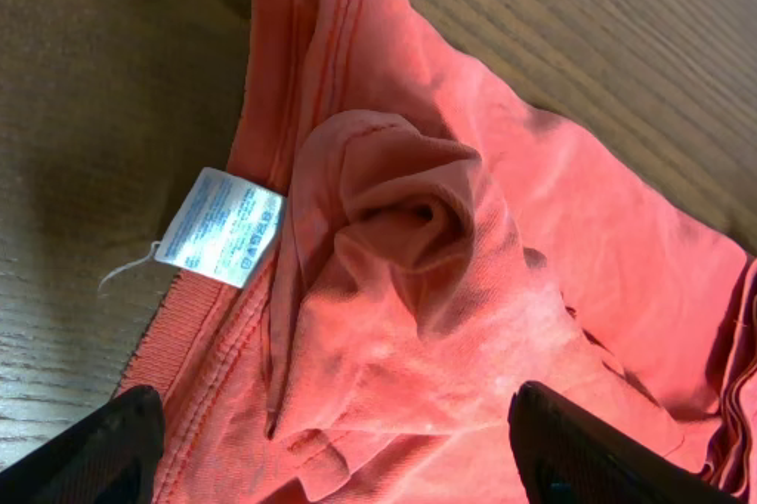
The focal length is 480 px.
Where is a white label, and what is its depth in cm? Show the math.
Position in the image: (223, 228)
Edge pixels: (201, 272), (246, 182)
Size in pixels = √((246 − 201)² + (272 − 182)²) = 101 px
Actual size ≈ 3.0 cm
Depth = focal length × actual size ÷ size in pixels = 480 × 3.0 ÷ 101 = 14.3 cm
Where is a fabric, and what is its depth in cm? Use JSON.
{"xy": [484, 266], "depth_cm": 14.1}
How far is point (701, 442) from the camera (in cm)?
27.8
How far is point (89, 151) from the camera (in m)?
0.14
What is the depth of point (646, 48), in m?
0.24
